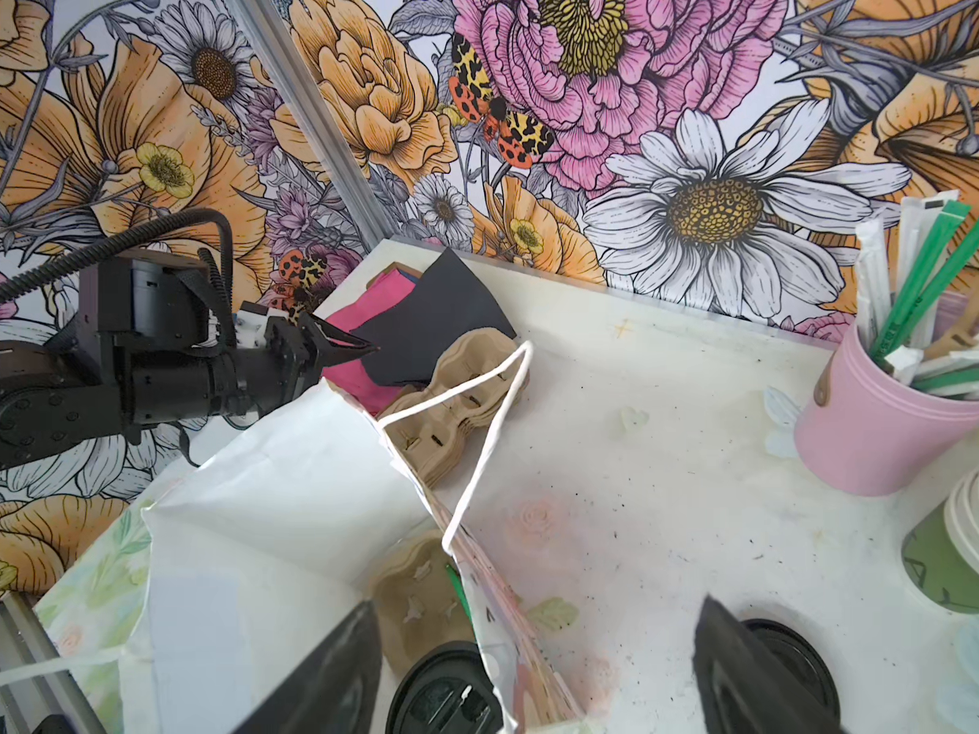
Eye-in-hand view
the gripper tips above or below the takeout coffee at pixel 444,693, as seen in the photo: above
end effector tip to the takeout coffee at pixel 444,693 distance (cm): 21
